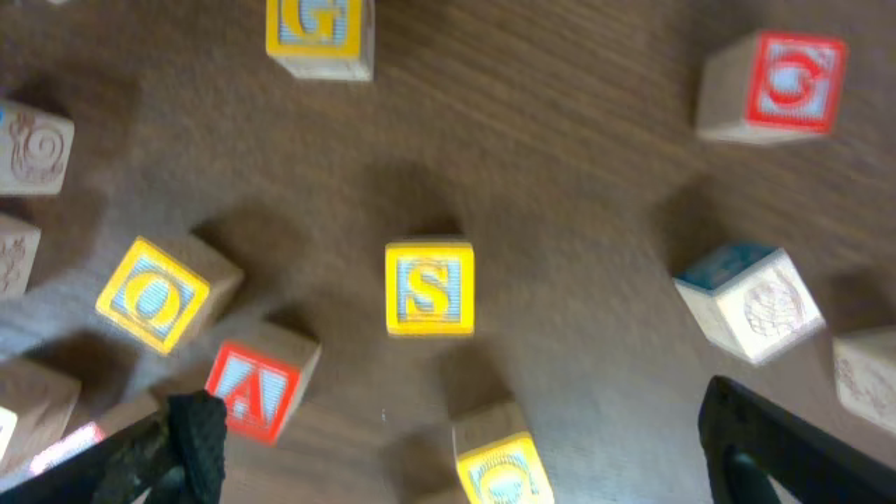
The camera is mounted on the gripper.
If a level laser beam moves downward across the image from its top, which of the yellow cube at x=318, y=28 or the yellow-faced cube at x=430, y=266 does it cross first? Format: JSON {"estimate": "the yellow cube"}
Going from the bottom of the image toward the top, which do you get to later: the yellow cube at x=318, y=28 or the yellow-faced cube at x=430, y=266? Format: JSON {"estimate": "the yellow cube"}
